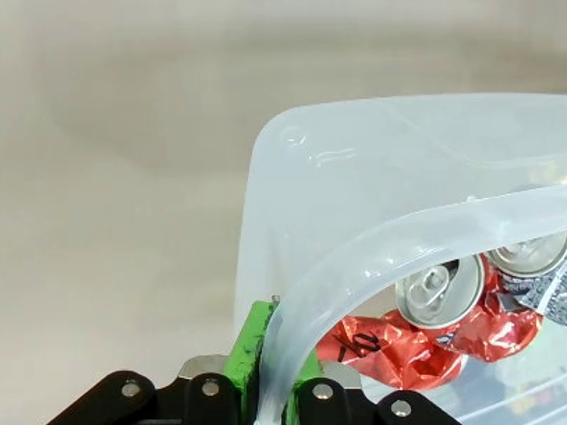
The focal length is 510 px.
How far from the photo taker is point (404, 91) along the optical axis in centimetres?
35.7

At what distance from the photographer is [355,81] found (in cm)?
34.0

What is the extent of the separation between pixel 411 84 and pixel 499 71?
88 mm

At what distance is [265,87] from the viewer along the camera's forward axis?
0.32 metres

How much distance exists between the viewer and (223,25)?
0.29 m

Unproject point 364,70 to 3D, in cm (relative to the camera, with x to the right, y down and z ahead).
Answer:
(5.7, -9.8, 33.8)

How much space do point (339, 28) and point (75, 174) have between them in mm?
197

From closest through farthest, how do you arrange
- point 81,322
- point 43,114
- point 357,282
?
point 357,282
point 43,114
point 81,322

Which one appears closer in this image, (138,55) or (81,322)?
(138,55)

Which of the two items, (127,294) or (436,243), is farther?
(127,294)

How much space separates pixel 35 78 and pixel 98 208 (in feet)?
0.32

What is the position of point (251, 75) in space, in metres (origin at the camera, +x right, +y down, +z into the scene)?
(-0.020, -0.087, 0.314)

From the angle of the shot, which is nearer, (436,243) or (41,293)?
(436,243)

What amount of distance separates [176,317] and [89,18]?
23.1cm

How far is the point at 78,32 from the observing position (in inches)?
10.45

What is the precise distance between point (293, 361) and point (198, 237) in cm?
24.0

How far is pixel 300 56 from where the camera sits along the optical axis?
0.32 meters

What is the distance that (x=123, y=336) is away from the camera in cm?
37.7

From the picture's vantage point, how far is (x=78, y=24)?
10.36 inches

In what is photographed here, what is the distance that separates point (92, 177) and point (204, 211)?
8.1 cm

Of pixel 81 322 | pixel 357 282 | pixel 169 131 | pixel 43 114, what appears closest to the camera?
pixel 357 282

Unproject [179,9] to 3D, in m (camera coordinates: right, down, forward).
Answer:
(-0.061, -0.121, 0.279)

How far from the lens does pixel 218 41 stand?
0.30 metres
